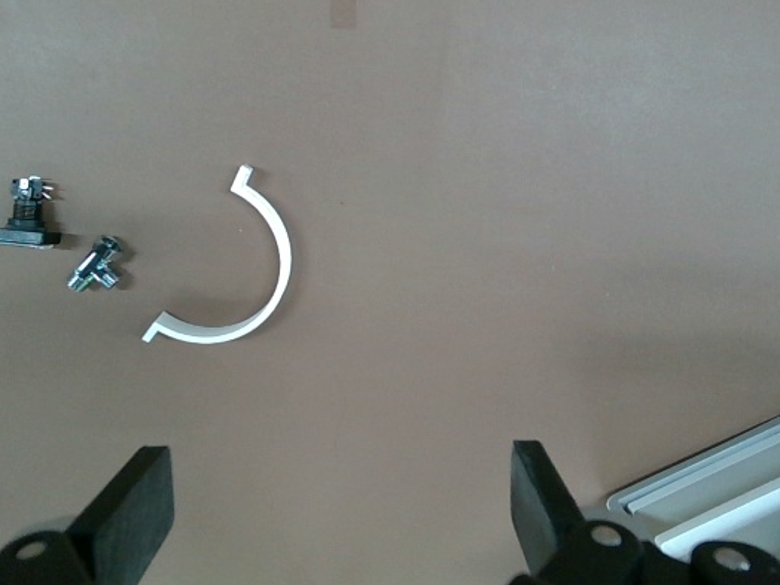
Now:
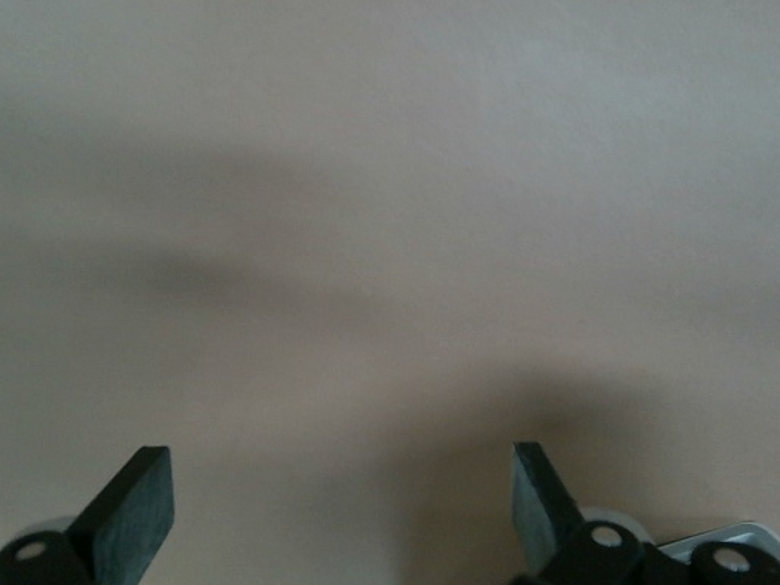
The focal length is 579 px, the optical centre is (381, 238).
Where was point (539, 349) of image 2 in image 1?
[673, 281]
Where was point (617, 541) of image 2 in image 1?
on the gripper
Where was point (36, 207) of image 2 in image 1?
[343, 237]
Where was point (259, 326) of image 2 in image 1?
[488, 293]
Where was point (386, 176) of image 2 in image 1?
[560, 182]
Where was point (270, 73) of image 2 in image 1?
[481, 130]
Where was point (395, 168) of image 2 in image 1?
[565, 177]
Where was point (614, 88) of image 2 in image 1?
[698, 103]
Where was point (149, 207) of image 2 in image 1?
[413, 226]
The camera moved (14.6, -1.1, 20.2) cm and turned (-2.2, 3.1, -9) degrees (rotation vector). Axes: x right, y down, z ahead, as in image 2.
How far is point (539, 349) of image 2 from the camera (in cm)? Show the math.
Match in image 1: (673, 281)
Lens distortion: small
With the camera's turn undone = (673, 281) rotated by (2.2, -3.1, 9) degrees = (626, 299)
Shift in x = 626 − 539 = 87 px
Pixels from centre = 626 − 381 = 245 px
Depth = (focal length × move right − pixels from centre × move ahead) ÷ shift = (579 × 14.6 − 245 × 20.2) ÷ 87 = (8453.4 − 4949) ÷ 87 = 3504.4 ÷ 87 = 40.3 cm
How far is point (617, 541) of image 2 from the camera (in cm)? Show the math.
Match in image 1: it moves with the camera, so can't triangulate
Depth ≈ 10.1 cm
